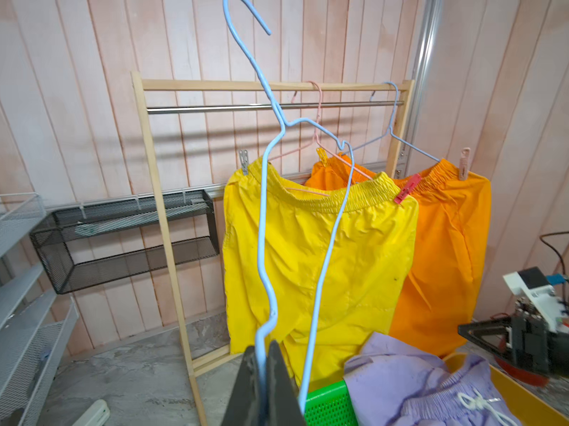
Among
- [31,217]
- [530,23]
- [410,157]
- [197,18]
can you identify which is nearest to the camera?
[31,217]

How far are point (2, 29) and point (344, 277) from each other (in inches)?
29.41

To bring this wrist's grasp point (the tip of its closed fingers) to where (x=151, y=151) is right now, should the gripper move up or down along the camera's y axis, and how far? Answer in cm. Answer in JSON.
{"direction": "up", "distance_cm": 13.8}

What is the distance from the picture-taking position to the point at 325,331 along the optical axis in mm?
545

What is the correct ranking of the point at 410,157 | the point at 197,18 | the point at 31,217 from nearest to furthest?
the point at 31,217, the point at 197,18, the point at 410,157

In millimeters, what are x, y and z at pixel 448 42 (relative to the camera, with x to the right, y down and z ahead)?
(477, -470, 765)

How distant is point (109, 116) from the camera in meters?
0.480

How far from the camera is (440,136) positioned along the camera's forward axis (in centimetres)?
82.3

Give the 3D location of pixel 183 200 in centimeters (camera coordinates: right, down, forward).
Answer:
(-25.1, -2.8, 56.8)

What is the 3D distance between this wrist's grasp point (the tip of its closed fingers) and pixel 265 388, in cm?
2.1

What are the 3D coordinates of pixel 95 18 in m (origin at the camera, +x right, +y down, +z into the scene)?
(-0.359, -0.346, 0.426)

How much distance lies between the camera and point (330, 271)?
53.0cm

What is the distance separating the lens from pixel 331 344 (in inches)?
21.75

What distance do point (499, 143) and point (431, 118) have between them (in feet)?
0.660

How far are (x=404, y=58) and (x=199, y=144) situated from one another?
2.271 ft

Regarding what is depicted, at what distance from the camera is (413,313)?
2.084ft

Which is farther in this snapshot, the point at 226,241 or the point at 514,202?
the point at 514,202

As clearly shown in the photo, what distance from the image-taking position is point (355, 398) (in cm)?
43.4

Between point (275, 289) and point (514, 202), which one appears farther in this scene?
point (514, 202)

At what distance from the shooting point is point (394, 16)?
0.747 m

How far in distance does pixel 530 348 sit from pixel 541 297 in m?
0.075

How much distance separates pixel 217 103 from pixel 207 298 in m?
0.539

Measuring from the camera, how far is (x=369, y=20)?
71.9 centimetres

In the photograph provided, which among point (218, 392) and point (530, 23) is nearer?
point (218, 392)

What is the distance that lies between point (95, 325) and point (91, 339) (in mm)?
45

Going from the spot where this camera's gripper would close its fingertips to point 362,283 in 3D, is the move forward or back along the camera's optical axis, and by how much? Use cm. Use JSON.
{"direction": "forward", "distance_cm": 38.2}

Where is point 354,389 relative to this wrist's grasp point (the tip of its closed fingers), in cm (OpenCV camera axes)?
(13.2, 24.7, 34.4)
